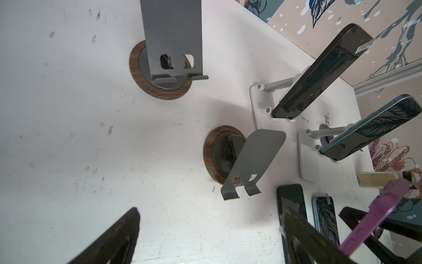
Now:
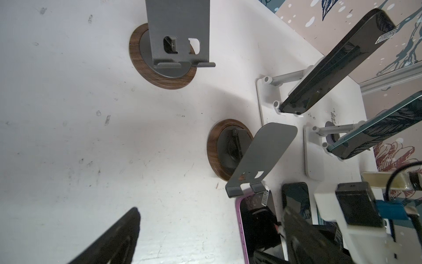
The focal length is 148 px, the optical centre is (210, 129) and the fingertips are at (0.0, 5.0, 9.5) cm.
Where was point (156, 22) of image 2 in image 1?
[154, 42]
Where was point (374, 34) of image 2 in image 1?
[353, 45]
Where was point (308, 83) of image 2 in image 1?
[296, 90]
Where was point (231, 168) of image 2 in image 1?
[226, 172]
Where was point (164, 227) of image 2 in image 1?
[163, 229]
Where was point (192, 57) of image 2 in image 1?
[187, 71]
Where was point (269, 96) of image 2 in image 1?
[262, 103]
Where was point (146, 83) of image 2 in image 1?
[145, 95]
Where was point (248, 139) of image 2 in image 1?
[242, 144]
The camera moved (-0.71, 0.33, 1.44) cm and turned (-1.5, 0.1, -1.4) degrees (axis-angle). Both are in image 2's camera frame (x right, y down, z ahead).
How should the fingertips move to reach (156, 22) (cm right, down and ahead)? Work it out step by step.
In image 1: (154, 42)
Lens distortion: small
Corrected for the turn = (154, 42) rotated by (1.5, -0.1, 1.4) degrees = (155, 35)
Parallax in y = 35 - 22 = 13 px
Pixels from centre = 35 - 129 = -94 px
Depth = (focal length * move down - pixels from centre * move ahead) / parallax = (148 * 0.33 - (-94) * 1.44) / 13 = (48.84 - (-135.36)) / 13 = 184.2 / 13 = 14.2 cm
Right of the camera: about -5.1 cm
Down from the camera: about -9.6 cm
Offset = (right, down, depth) - fingertips = (-5.1, -9.6, 14.2) - (0.0, 5.0, 9.5) = (-5.1, -14.6, 4.7) cm
If I closed now, would that point be between the fingertips? no
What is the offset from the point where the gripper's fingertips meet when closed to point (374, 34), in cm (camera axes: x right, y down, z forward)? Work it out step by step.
In image 1: (353, 45)
Lens distortion: small
Corrected for the turn = (353, 45) rotated by (1.5, -0.1, 1.4) degrees = (357, 44)
Parallax in x = 357 - 374 = -17 px
Pixels from centre = 357 - 210 = 147 px
Depth = (focal length * move right - pixels from centre * move ahead) / parallax = (148 * (-0.71) - 147 * 1.44) / (-17) = (-105.08 - 211.68) / (-17) = -316.76 / (-17) = 18.6 cm
Right of the camera: about 20.8 cm
Down from the camera: about -11.1 cm
Offset = (right, down, depth) - fingertips = (20.8, -11.1, 18.6) - (0.0, 5.0, 9.5) = (20.8, -16.1, 9.1) cm
If I closed now, would that point be between the fingertips? no
